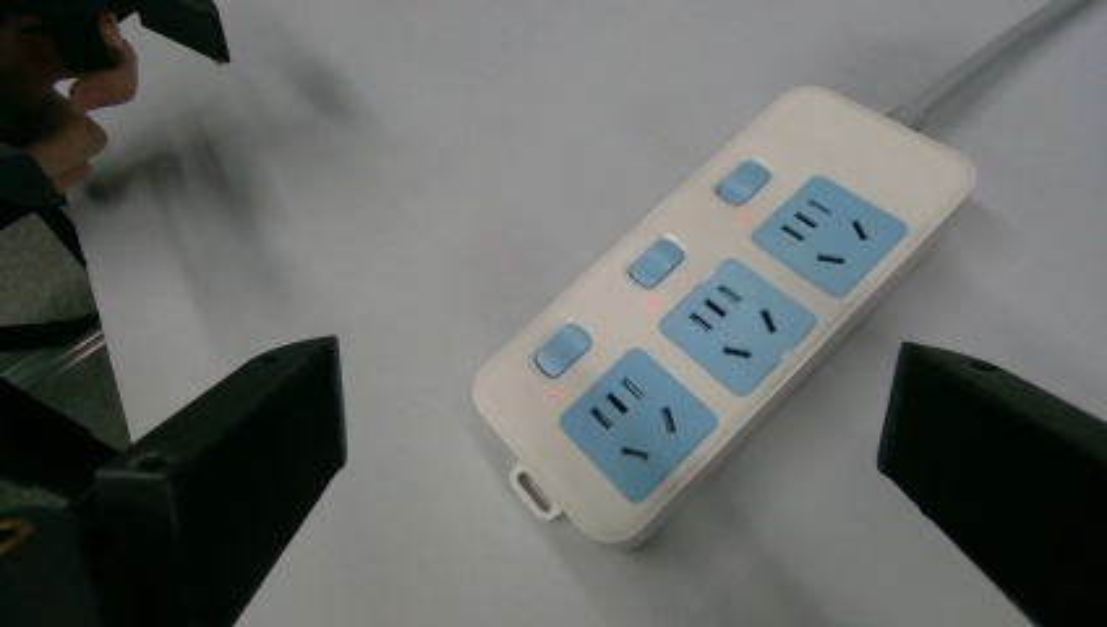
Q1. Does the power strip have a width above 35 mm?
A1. Yes

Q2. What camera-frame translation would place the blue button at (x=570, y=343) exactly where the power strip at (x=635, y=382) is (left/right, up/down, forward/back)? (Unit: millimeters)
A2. Right by 19 mm, down by 11 mm and back by 11 mm

